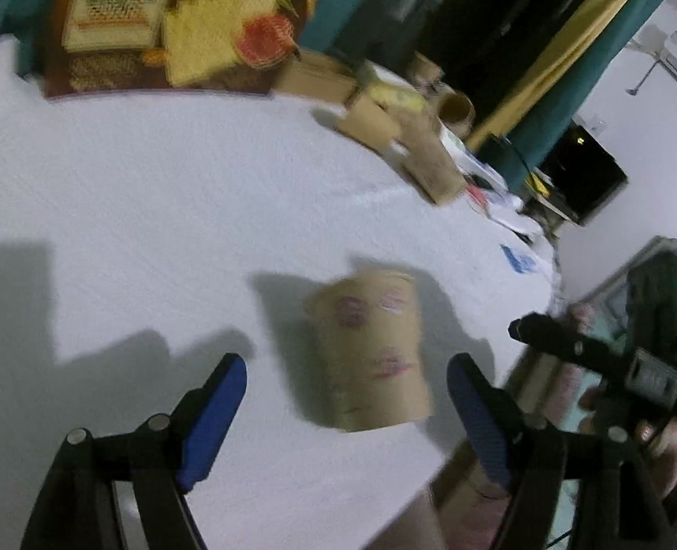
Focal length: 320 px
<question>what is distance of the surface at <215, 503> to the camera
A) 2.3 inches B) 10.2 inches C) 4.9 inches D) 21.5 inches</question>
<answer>C) 4.9 inches</answer>
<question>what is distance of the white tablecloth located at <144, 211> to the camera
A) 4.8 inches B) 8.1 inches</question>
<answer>B) 8.1 inches</answer>
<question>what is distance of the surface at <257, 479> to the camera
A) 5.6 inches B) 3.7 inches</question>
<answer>A) 5.6 inches</answer>
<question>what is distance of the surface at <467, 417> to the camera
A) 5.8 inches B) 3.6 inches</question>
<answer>B) 3.6 inches</answer>
